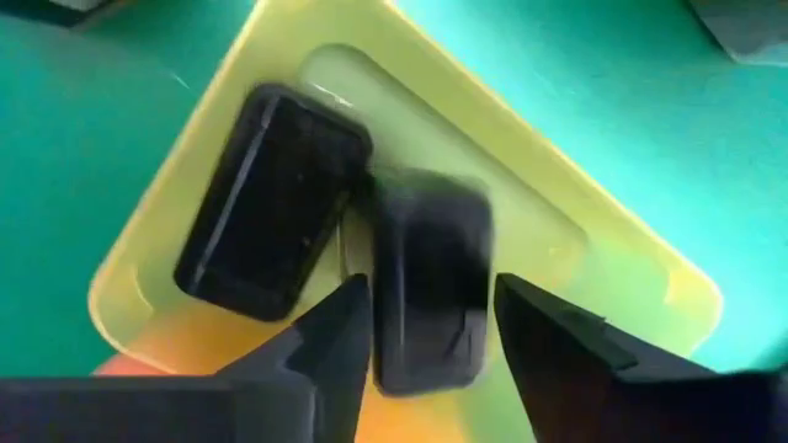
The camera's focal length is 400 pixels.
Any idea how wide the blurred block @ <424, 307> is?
My estimate is 0.032 m.
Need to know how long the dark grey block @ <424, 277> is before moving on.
About 0.060 m.
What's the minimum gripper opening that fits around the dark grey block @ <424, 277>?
roughly 0.032 m
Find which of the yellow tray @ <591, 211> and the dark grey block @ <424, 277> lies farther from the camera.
The yellow tray, I'd say.
